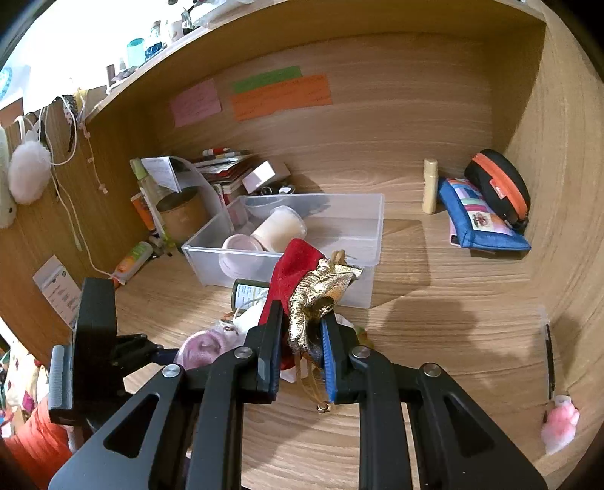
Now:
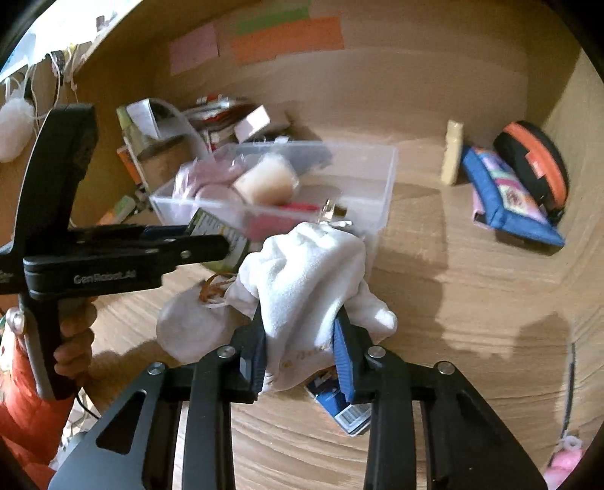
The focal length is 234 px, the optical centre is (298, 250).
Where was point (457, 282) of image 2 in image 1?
[438, 294]
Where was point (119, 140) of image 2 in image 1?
[133, 189]
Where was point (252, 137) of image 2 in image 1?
[259, 187]
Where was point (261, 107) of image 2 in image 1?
[266, 162]
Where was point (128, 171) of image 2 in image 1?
[141, 218]
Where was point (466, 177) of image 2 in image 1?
[443, 205]
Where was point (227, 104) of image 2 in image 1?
[236, 158]
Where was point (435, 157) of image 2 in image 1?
[415, 192]
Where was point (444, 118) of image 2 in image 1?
[421, 157]
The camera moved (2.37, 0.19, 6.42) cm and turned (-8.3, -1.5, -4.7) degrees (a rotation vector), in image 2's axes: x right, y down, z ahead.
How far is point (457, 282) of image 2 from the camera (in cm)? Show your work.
Match in image 1: (438, 294)
Lens distortion: too large to triangulate
Estimated depth ≈ 18.0 cm
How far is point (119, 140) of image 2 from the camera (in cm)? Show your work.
Match in image 1: (133, 189)
Lens distortion: too large to triangulate
Estimated depth ≈ 35.9 cm
